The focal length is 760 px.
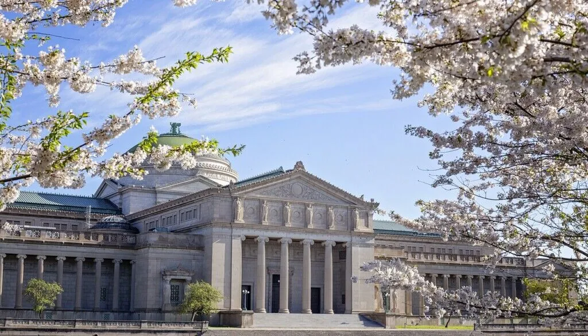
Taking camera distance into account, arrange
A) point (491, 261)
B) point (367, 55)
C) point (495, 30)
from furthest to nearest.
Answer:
point (491, 261), point (367, 55), point (495, 30)

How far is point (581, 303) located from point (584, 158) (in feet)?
18.6

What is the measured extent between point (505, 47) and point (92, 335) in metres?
51.8

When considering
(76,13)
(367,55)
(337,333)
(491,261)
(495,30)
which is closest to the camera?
(495,30)

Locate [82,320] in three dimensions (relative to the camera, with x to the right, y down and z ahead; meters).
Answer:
(-16.33, 11.75, 58.59)

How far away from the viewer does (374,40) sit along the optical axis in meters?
12.3

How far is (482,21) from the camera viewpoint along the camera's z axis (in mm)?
12000

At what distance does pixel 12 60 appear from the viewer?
1767cm

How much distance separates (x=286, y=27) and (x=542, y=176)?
41.3 ft

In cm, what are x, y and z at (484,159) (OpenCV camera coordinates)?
(552, -26, 2191)

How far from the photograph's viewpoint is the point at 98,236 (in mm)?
76500

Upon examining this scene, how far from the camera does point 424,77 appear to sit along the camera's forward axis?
43.3 feet

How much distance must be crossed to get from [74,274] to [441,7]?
7017cm

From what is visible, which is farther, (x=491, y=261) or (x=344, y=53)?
(x=491, y=261)

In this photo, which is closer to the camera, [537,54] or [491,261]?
[537,54]

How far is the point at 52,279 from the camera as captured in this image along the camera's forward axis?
247 ft

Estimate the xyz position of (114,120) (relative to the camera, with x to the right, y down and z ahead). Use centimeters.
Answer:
(-412, -109, 1741)

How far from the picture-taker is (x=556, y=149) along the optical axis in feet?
57.3

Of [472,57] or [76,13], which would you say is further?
[76,13]

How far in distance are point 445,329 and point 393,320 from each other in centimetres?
556

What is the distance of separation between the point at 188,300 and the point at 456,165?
50.0 meters

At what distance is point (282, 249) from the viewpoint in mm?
79250

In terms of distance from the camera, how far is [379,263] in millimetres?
23250
